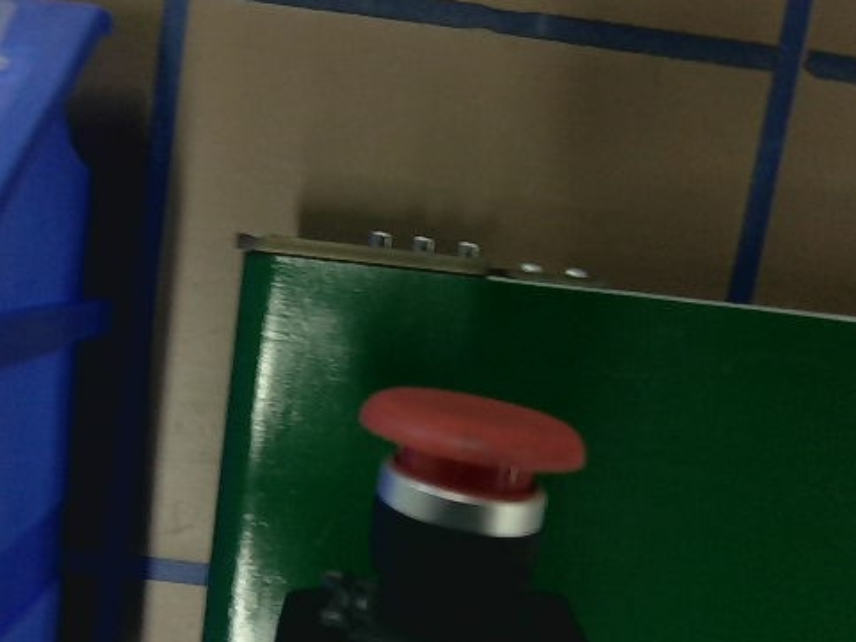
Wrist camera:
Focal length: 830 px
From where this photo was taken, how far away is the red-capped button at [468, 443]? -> 14.5 centimetres, roughly.
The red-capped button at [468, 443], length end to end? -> Roughly 4.2 centimetres.
